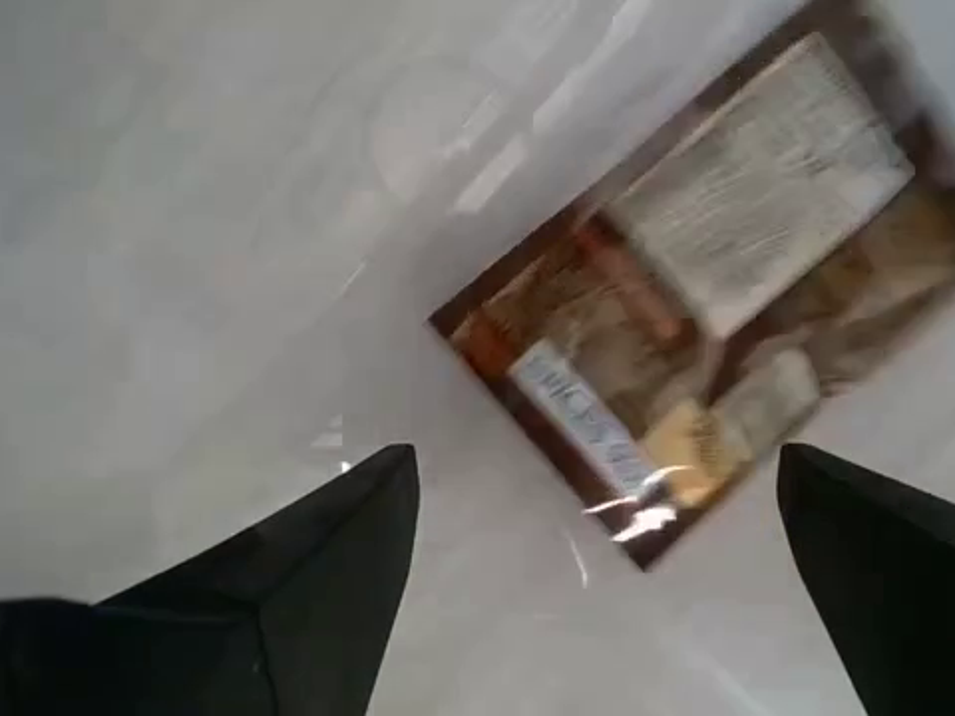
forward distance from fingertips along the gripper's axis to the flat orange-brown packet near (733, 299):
4.7 cm.
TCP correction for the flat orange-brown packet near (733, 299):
Right 3.2 cm, up 1.6 cm.
